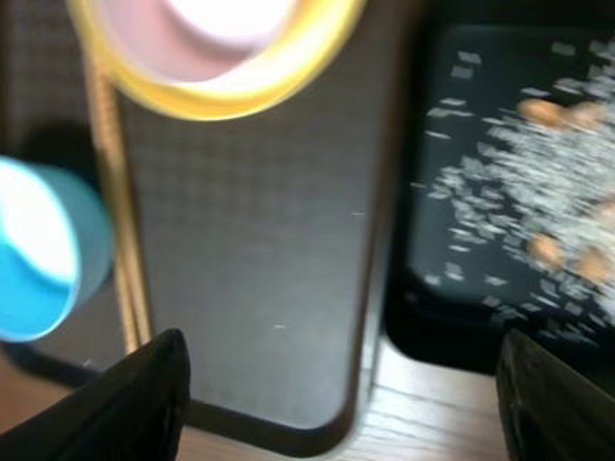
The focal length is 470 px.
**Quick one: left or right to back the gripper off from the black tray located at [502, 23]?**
left

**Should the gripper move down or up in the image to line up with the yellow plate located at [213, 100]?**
up

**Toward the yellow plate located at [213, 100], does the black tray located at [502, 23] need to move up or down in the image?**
down

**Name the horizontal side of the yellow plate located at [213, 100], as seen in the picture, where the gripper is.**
right

